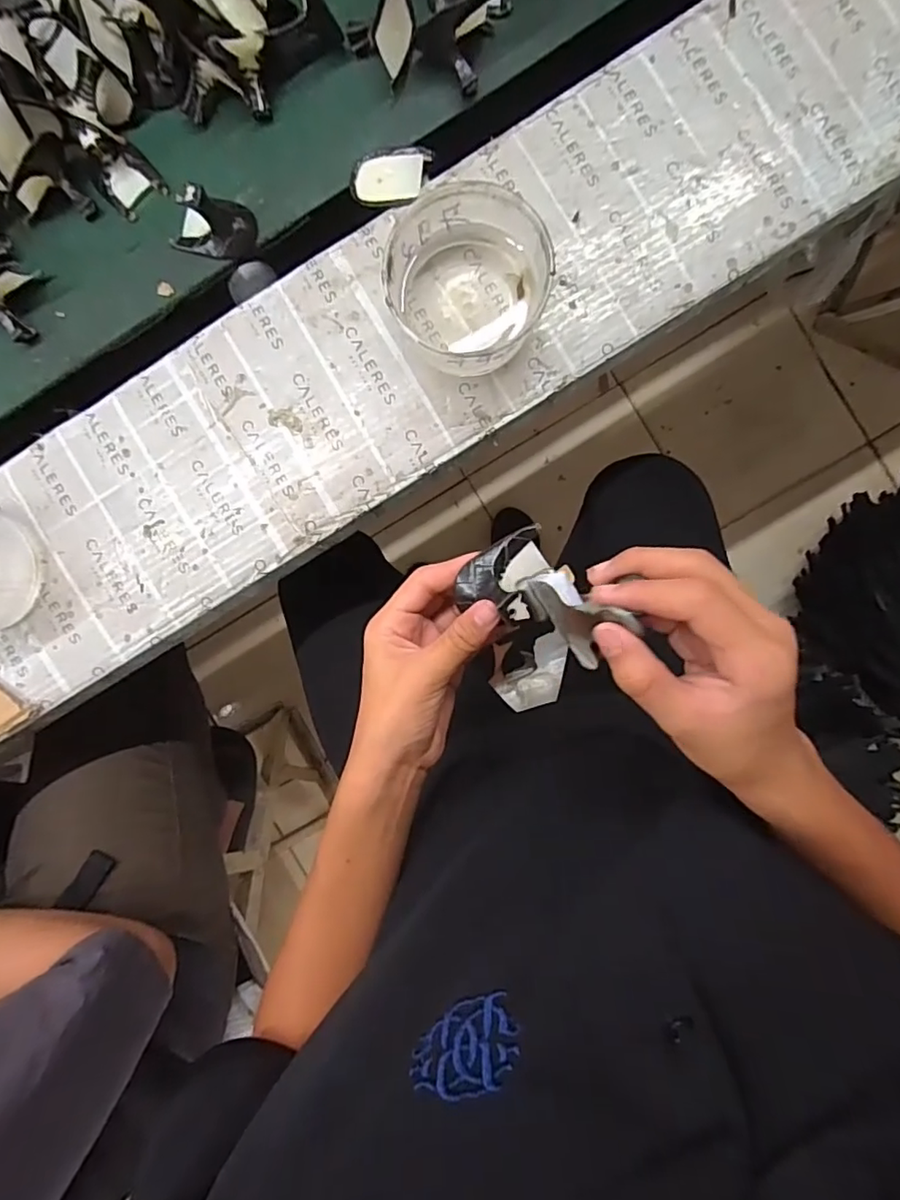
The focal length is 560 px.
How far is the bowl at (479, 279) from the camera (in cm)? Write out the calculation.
Edge pixels: (468, 179), (468, 379)
Actual span ≈ 14.8 cm
Apparent span = 379 − 179 = 200 px
Depth = focal length × actual span ÷ apparent span = 560 × 14.8 ÷ 200 = 41.4 cm
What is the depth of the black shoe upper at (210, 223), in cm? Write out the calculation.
Edge pixels: (171, 241), (258, 240)
Actual span ≈ 7.0 cm
Apparent span = √((258 − 171)² + (241 − 240)²) = 87 px
Depth = focal length × actual span ÷ apparent span = 560 × 7.0 ÷ 87 = 45.1 cm
